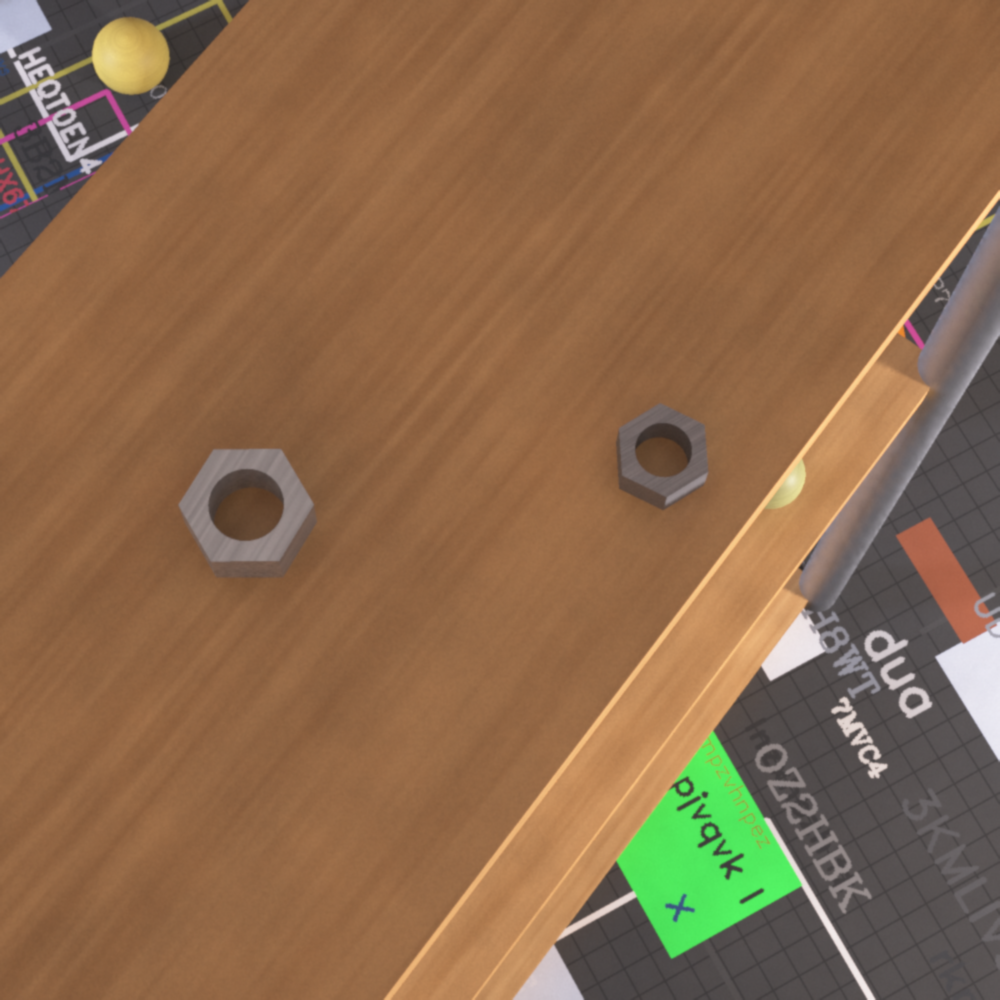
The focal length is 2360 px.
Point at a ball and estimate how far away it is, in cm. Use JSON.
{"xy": [130, 55], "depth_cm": 121.5}
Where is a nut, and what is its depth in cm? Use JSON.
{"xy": [232, 478], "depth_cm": 52.2}
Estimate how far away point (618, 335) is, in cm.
54.4
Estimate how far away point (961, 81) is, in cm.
56.5
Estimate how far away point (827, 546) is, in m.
1.083
